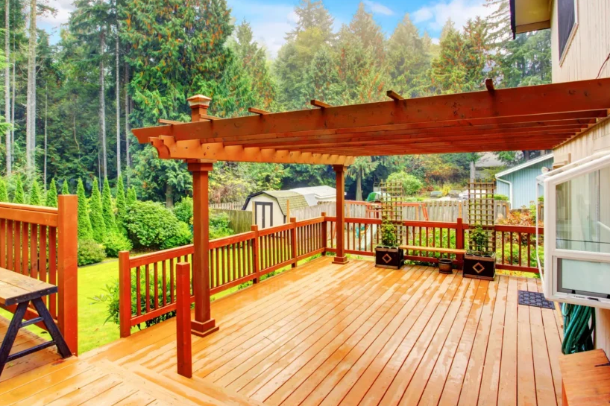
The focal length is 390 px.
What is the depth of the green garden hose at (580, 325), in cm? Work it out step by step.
Opposite edges: (577, 304), (577, 352)
Physical size ≈ 36.0 cm
Apparent size = 352 - 304 = 48 px
Depth = focal length × physical size / apparent size = 390 × 36.0 / 48 = 292.5 cm
